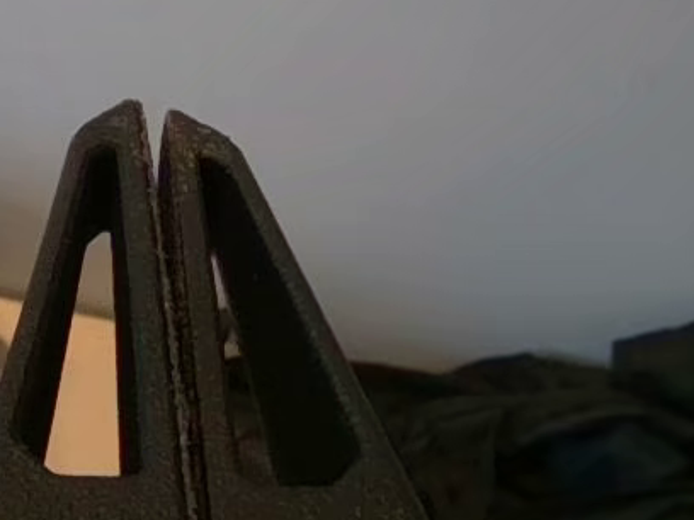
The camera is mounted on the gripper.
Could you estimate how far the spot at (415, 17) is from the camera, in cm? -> 65.4 centimeters
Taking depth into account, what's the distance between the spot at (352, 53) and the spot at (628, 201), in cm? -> 20.3 centimeters
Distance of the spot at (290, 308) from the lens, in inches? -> 4.1 inches
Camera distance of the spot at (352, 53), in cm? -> 67.4 centimeters
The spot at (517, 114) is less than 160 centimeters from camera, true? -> Yes
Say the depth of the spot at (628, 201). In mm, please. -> 754 millimeters
